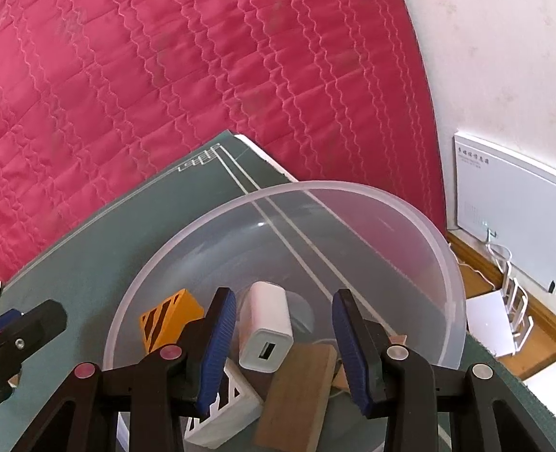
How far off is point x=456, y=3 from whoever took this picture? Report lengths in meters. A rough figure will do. 0.41 m
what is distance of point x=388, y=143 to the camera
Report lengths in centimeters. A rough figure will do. 66 cm
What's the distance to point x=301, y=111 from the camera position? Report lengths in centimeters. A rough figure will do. 56 cm
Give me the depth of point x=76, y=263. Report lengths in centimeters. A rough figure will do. 37 cm
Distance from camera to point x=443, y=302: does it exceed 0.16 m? no
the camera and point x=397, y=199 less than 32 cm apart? yes
